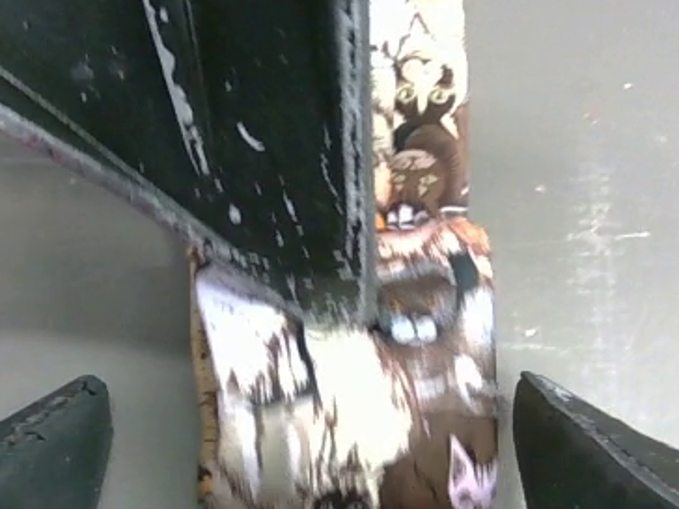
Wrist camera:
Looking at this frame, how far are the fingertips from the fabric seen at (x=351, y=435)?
29 mm.

